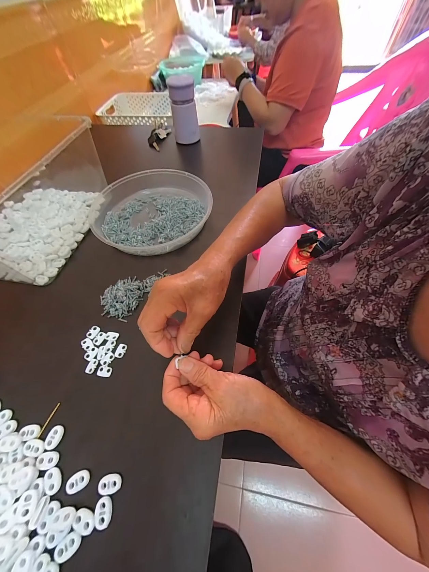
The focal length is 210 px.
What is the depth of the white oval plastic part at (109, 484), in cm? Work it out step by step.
Edges: (98, 484), (121, 484)
Physical size ≈ 2.4 cm
Size in pixels = 121 - 98 = 23 px
Distance = focal length × physical size / size in pixels = 210 × 2.4 / 23 = 21.9 cm
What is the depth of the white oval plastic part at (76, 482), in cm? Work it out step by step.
Edges: (66, 493), (89, 471)
Physical size ≈ 3.3 cm
Size in pixels = √((89 - 66)² + (493 - 471)²) = 32 px
Distance = focal length × physical size / size in pixels = 210 × 3.3 / 32 = 21.7 cm
